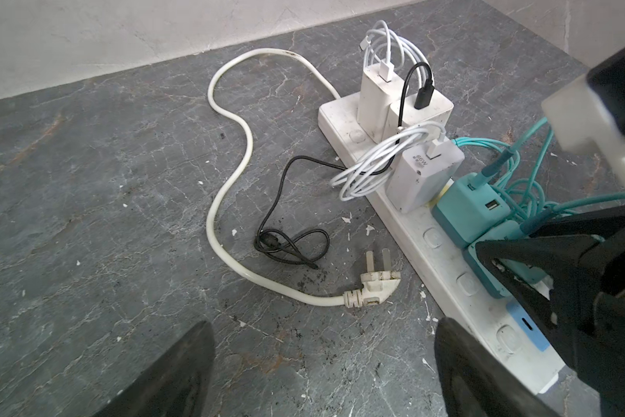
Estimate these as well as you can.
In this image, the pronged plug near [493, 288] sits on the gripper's right.
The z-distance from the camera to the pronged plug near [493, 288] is 197 mm.
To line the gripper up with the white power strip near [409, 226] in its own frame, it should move 76 mm right and 45 mm down.
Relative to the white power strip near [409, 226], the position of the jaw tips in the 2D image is lower.
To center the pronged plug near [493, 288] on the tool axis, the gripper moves 127 mm right and 62 mm down.
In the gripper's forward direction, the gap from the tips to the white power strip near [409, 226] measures 134 mm.
